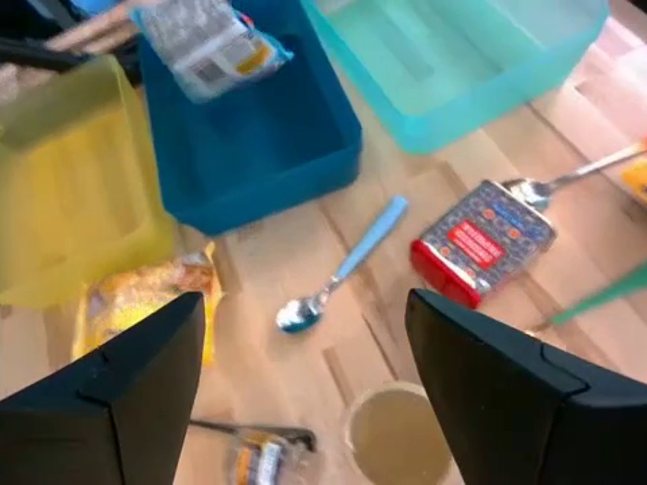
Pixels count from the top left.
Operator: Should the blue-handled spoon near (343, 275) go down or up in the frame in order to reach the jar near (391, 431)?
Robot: Down.
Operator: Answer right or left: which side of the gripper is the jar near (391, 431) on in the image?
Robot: Right.
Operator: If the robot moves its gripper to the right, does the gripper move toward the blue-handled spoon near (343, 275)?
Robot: Yes.
